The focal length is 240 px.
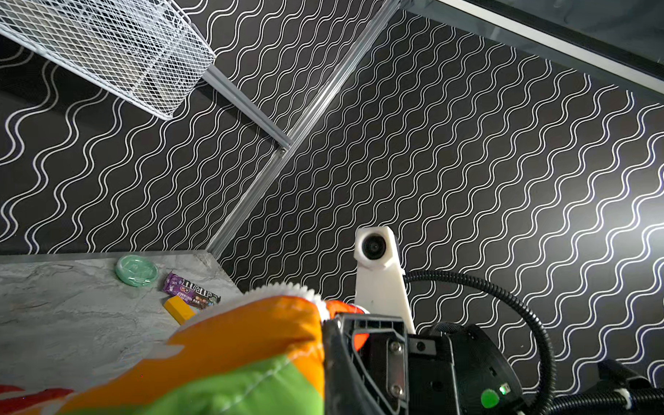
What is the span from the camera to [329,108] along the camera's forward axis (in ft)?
2.478

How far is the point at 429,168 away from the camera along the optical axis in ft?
2.075

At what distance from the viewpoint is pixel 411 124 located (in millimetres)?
662

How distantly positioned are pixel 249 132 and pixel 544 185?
706mm

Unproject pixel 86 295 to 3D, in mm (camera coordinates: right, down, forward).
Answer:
(-395, 131, 385)

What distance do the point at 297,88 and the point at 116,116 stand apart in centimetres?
42.4

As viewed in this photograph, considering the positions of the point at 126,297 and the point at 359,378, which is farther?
the point at 126,297

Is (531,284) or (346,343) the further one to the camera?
(531,284)

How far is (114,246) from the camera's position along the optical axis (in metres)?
0.510

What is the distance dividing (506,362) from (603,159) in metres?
0.564

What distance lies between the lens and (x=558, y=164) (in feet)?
1.788

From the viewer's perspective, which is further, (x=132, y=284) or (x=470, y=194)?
(x=470, y=194)

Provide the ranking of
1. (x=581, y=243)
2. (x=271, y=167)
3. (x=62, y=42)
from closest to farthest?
(x=62, y=42), (x=581, y=243), (x=271, y=167)

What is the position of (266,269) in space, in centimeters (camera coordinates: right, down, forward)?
(-20.3, 17.5, 75.2)

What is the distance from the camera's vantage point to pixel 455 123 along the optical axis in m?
0.626

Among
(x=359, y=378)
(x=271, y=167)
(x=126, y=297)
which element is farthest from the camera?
(x=271, y=167)

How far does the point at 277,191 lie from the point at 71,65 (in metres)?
0.577

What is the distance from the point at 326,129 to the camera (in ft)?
2.450

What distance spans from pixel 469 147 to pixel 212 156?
63.6 cm

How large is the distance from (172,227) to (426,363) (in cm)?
64.4

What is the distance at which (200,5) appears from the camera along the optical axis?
37.3cm

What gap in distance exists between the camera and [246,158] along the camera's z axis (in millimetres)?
678

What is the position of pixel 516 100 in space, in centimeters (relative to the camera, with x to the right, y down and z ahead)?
(44.4, -24.2, 58.9)
